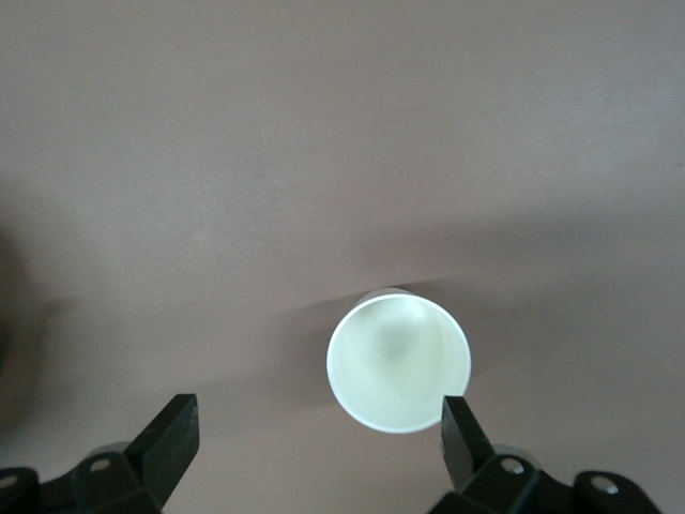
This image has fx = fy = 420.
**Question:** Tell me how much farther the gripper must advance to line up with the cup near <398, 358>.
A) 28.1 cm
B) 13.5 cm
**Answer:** B) 13.5 cm

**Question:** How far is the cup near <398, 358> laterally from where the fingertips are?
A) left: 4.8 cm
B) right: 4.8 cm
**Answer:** B) right: 4.8 cm

